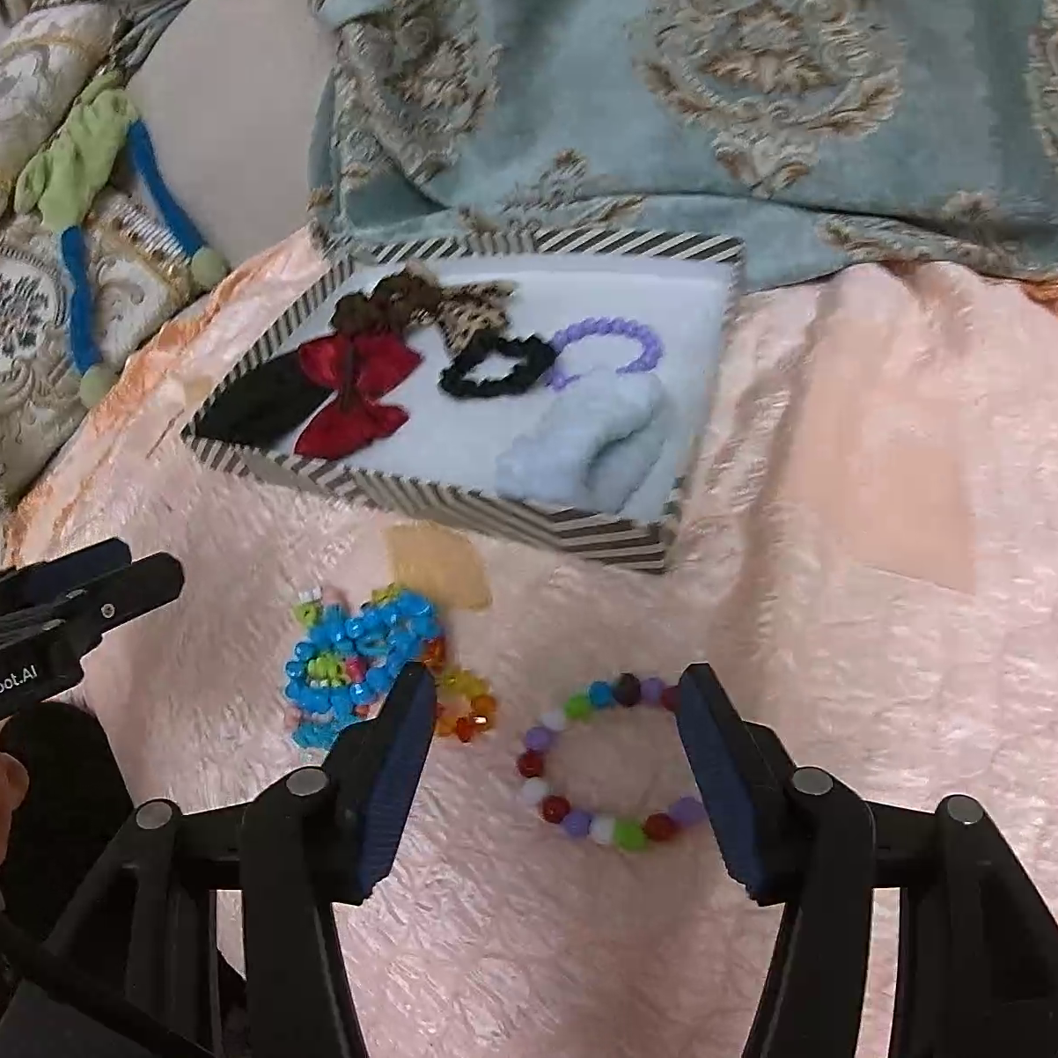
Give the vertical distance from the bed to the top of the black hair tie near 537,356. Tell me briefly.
Its top is 2.0 cm up.

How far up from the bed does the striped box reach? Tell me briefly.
I'd say 3.2 cm.

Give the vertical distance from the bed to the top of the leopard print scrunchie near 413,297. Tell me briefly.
It reaches 4.0 cm.

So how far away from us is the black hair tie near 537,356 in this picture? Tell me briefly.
The depth is 27.9 cm.

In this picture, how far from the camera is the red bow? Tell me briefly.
I'd say 31.3 cm.

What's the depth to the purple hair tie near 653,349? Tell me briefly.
The purple hair tie near 653,349 sits about 28.0 cm away.

